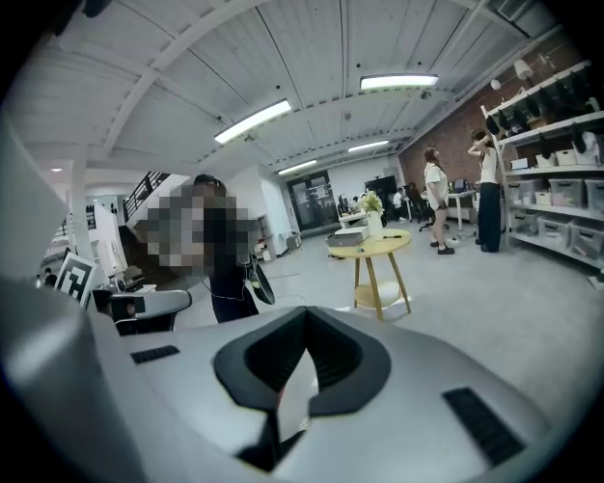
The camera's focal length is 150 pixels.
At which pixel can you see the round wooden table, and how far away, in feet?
(375, 247), 2.6 ft
